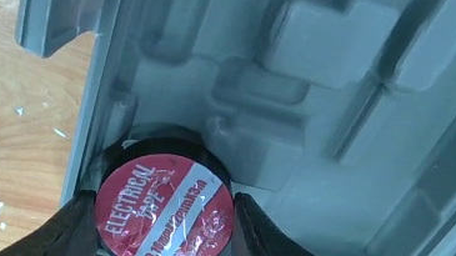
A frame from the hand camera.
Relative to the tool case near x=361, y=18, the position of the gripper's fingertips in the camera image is lower.
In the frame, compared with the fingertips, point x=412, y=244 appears lower.
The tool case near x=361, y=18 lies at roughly 4.7 in from the camera.
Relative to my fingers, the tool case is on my right.
